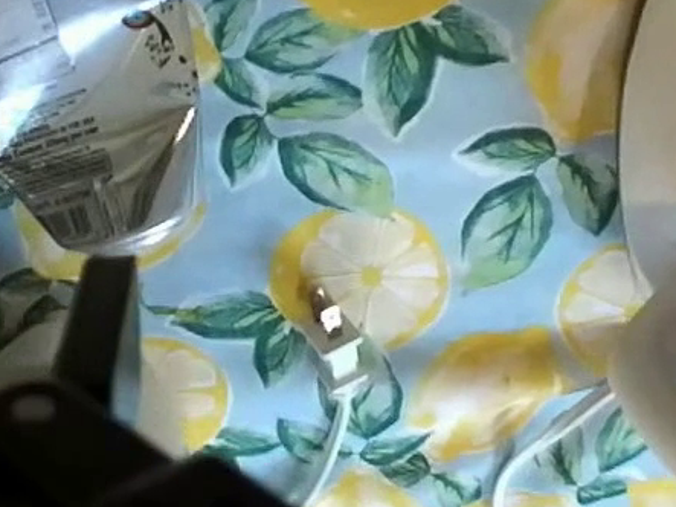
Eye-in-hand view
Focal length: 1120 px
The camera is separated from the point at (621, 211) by 17.3 inches.
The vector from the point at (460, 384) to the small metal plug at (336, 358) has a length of 2.7 inches.
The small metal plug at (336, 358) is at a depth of 18.6 inches.
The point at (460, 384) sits 20.1 inches from the camera.
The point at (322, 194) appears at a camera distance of 17.8 inches.
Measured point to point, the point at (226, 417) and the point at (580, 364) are 6.3 inches apart.
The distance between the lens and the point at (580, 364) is 20.4 inches.
